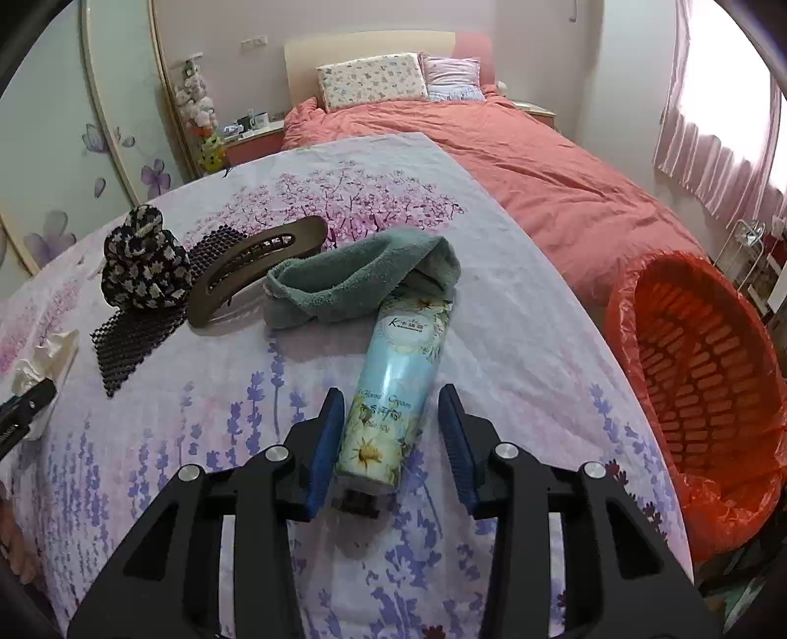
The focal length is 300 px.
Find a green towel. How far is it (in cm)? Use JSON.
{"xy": [354, 280], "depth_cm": 14.1}
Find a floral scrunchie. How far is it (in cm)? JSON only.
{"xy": [145, 261], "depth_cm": 14.2}
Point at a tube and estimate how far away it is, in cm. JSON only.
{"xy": [399, 388], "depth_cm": 10.6}
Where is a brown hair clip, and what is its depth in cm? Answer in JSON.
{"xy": [257, 265], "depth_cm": 15.9}
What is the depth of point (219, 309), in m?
0.167
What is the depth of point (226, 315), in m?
0.164
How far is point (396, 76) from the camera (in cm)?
145.2
